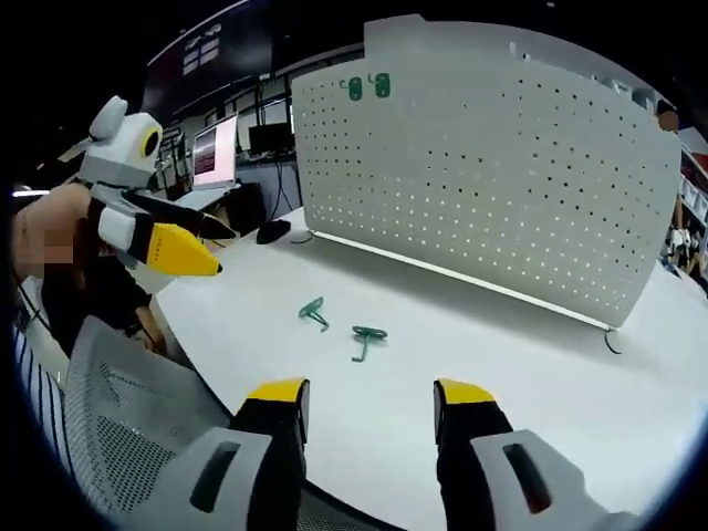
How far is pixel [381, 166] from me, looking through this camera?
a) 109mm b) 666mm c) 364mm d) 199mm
c
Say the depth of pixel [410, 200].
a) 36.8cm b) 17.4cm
a
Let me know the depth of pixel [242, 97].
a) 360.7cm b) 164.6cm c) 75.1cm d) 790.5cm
a
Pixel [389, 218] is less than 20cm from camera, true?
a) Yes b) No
b
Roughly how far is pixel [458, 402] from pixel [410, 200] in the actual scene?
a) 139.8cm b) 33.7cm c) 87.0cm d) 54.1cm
b
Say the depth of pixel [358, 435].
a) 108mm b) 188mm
b
